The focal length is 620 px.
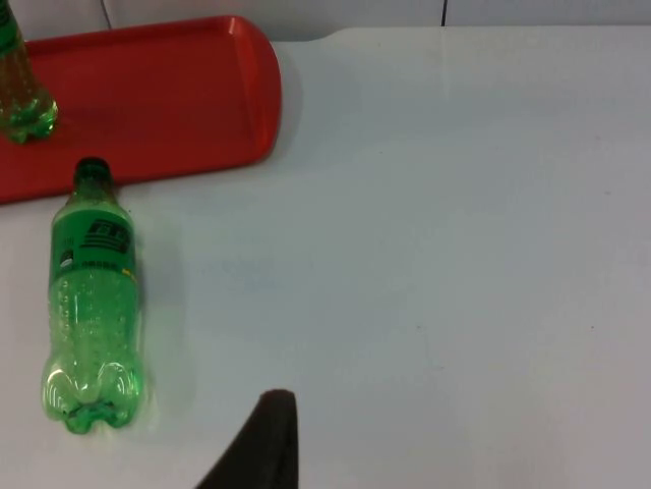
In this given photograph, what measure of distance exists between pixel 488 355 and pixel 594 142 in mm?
266

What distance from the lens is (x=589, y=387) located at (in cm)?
42.8

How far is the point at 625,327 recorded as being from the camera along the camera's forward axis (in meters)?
0.457

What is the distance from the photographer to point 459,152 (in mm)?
586

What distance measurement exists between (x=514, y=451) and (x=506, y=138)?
31.4 centimetres

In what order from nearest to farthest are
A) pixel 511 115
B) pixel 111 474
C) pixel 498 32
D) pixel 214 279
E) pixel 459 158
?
pixel 111 474
pixel 214 279
pixel 459 158
pixel 511 115
pixel 498 32

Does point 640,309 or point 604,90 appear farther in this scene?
point 604,90

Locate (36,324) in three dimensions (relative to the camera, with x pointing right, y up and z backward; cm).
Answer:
(-22.0, -4.8, -47.9)

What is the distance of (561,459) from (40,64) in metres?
0.657

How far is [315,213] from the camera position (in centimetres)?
54.2

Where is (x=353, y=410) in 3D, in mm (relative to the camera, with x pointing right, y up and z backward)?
(20, -101, -423)

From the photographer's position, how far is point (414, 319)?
0.468 m

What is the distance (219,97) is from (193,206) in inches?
6.17

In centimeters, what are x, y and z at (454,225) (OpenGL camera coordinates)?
(11.0, 3.1, -52.7)

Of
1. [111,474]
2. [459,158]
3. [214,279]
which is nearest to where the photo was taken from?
[111,474]

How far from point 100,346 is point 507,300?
0.971 feet

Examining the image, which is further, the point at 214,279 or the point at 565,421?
the point at 214,279

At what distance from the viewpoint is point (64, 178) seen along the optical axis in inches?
22.64

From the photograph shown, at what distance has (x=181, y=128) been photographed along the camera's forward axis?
0.619 meters

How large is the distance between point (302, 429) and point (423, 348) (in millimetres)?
106

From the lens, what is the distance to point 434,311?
18.60 inches

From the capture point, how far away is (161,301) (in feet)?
1.602

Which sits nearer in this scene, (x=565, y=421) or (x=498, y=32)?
(x=565, y=421)
